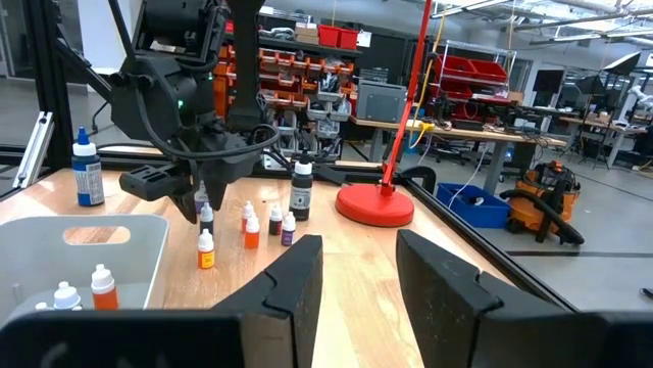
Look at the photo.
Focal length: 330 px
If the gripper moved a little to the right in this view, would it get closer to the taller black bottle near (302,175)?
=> No.
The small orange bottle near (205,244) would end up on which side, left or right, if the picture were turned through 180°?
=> Right.
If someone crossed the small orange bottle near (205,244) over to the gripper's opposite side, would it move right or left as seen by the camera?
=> Right.
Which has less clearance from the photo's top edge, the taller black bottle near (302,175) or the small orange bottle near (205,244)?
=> The taller black bottle.
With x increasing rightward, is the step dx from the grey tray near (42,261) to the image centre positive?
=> Yes.
